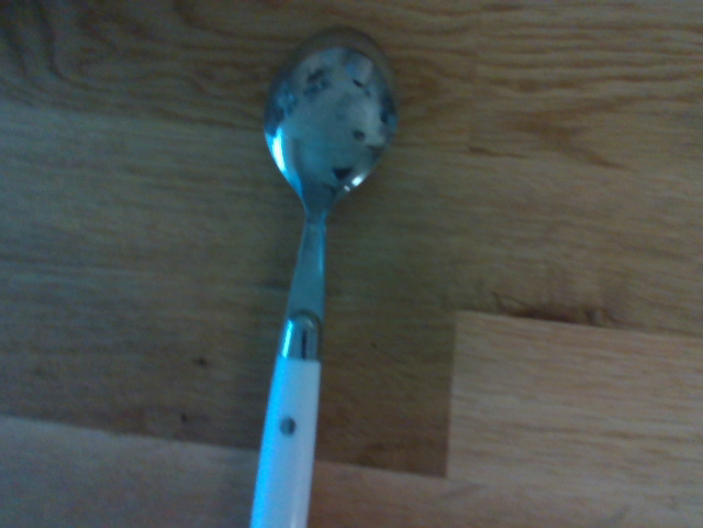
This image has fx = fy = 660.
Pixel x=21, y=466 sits 21.8 cm from the camera.
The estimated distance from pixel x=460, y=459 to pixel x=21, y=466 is 14.2 cm.
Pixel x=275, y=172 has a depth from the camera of 22.6 cm.
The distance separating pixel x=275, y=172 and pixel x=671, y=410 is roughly 14.6 cm.
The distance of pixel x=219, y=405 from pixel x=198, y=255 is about 5.0 cm.
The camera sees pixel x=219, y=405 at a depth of 21.6 cm.
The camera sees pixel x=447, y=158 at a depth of 22.2 cm.
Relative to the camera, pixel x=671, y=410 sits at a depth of 20.5 cm.
